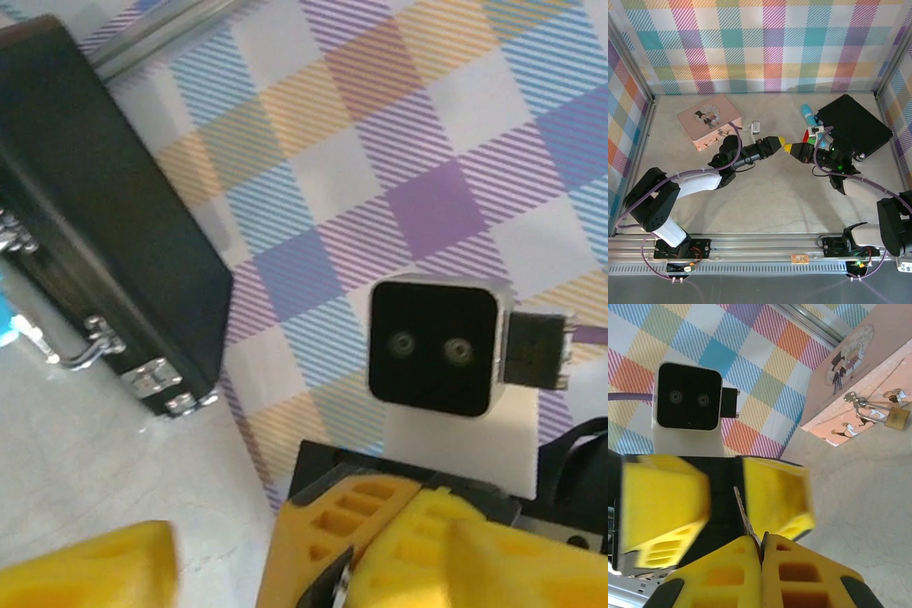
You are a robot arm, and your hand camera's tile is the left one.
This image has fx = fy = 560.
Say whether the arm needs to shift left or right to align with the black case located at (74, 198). left
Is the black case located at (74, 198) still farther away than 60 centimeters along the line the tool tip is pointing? no
